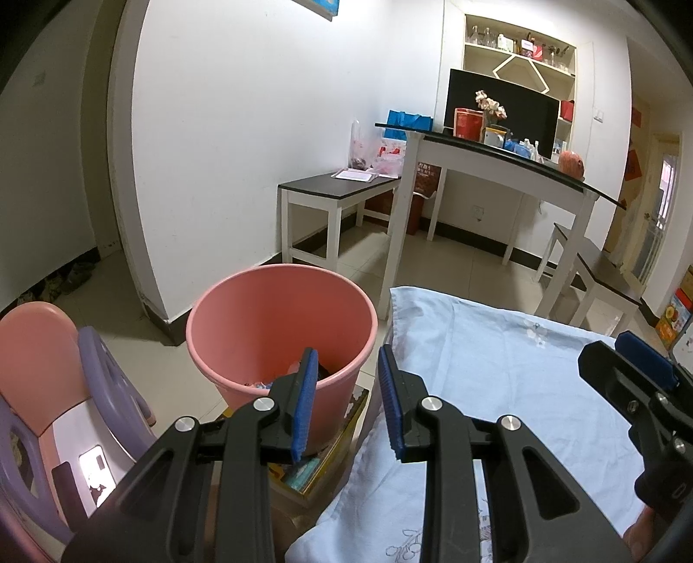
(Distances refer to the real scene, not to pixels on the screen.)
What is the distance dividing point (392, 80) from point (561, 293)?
1.999 metres

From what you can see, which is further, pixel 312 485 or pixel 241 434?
pixel 312 485

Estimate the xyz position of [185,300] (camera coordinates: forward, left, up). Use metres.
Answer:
(0.835, 0.586, -0.055)

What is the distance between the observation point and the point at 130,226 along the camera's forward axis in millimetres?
632

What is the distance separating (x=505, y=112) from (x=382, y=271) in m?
1.243

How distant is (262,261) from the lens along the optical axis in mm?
1174

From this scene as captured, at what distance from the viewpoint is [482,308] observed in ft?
1.215

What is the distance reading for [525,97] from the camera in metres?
1.014

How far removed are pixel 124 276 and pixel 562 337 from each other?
1813 mm

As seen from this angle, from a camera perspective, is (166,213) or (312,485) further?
(166,213)

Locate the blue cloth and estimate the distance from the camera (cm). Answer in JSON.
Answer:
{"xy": [498, 389], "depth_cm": 26.7}

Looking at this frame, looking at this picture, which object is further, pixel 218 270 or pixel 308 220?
pixel 308 220

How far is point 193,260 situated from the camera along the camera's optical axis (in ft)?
2.687

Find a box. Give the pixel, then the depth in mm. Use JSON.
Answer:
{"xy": [329, 458], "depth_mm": 368}

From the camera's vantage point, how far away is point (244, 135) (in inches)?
31.72

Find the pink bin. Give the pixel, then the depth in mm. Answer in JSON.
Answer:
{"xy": [281, 341], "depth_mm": 429}

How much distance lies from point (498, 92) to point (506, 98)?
0.056 meters

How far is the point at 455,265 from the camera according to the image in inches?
63.21

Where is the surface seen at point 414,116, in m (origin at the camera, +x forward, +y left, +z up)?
(1.551, -0.462, 1.177)

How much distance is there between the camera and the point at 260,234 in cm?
110.9
